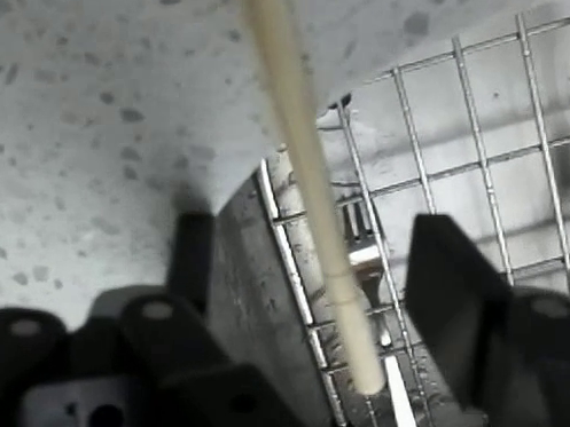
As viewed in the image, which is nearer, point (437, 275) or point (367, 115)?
point (437, 275)

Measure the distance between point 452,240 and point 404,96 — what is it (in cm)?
22.7

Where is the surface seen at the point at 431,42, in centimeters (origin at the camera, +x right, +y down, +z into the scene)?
(2.5, -3.0, 15.1)

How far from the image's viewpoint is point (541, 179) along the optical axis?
16.29 inches

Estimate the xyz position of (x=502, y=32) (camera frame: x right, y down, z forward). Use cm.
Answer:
(9.3, -7.9, 38.0)

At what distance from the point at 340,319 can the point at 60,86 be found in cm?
7.0

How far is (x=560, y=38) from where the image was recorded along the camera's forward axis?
0.38 metres

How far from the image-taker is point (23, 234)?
6.44 inches

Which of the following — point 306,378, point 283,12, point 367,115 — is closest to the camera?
point 283,12

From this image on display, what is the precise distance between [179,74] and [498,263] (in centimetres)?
31.2

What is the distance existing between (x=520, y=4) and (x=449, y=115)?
0.25 metres

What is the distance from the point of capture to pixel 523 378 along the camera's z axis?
127 mm

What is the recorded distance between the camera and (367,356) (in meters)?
0.17

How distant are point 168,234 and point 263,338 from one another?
25.7cm

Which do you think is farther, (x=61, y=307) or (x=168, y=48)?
(x=61, y=307)

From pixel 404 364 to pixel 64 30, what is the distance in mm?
344

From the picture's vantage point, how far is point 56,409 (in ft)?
0.36

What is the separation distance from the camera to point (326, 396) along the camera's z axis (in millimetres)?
455

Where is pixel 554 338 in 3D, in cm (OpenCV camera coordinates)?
(3.7, 1.7, 12.7)

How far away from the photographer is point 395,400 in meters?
0.46

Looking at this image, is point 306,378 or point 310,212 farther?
point 306,378

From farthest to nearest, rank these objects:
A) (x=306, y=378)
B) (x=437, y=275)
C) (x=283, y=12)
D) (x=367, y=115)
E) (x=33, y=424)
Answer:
(x=306, y=378), (x=367, y=115), (x=437, y=275), (x=283, y=12), (x=33, y=424)

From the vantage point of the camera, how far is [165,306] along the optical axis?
4.91 inches
